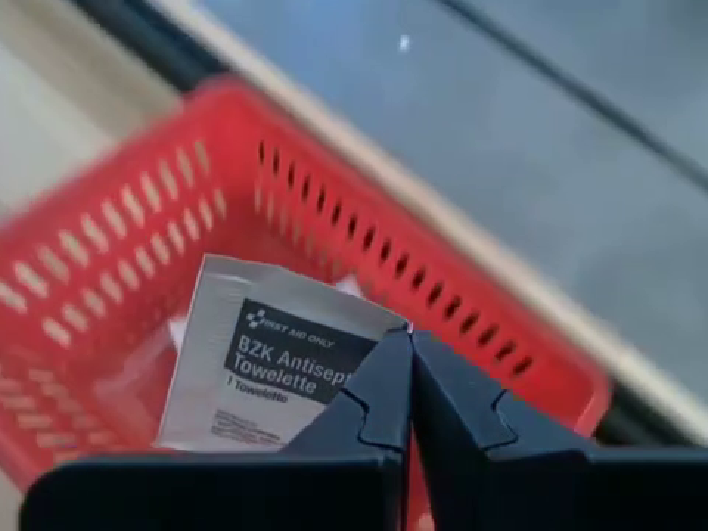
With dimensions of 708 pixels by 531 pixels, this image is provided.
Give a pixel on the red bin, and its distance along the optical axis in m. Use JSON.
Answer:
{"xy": [109, 280], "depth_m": 0.160}

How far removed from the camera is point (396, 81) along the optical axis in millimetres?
942

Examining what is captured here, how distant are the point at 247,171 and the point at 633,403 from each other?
157mm

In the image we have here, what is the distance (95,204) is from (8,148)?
8.9 cm

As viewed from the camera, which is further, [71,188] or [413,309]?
[413,309]

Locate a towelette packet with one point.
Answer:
(269,375)

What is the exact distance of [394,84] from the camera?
937 mm

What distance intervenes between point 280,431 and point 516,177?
0.819 metres

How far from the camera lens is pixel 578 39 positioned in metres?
1.063

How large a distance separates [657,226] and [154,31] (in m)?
0.927

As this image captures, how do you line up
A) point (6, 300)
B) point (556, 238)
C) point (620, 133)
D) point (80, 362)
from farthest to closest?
1. point (620, 133)
2. point (556, 238)
3. point (80, 362)
4. point (6, 300)

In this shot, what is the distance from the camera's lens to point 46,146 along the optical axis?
199mm

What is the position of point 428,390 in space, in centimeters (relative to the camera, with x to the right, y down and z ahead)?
(1.3, 2.1, 8.2)

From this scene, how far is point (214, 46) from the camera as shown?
216mm

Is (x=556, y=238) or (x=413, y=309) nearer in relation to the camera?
(x=413, y=309)

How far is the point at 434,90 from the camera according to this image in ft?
3.099

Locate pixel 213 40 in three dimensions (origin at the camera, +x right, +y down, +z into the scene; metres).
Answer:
(-0.063, -0.101, 0.217)

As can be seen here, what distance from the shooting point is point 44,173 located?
194mm

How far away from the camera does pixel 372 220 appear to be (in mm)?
149
